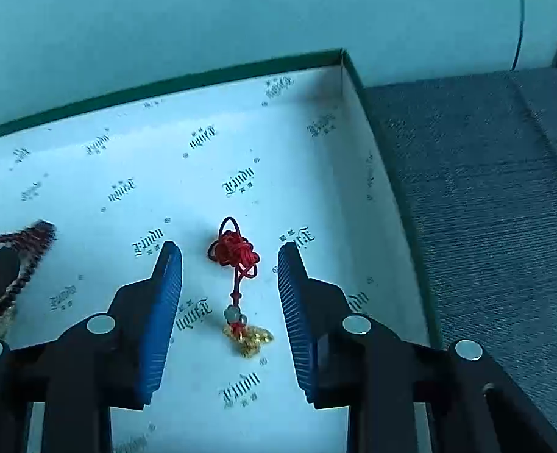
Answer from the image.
The spot at pixel column 44, row 355 — depth?
Approx. 6.9 cm
For this image, is the spot at pixel column 362, row 448 less than 8.1 cm away from the camera?
Yes
Quick one: the spot at pixel column 514, row 156 or the spot at pixel column 535, row 54, which is farther out from the camera?
The spot at pixel column 535, row 54
What distance is the spot at pixel column 411, row 83 from the camera at?
Approx. 20.4 cm
What depth does the camera see the spot at pixel column 306, row 71 at?
Approx. 18.3 cm
Looking at this photo, what's the depth of the spot at pixel column 339, row 121?
Approx. 19.3 cm
Determine the distance from the spot at pixel column 535, row 54 to the spot at pixel column 44, row 355.
Approx. 39.6 cm
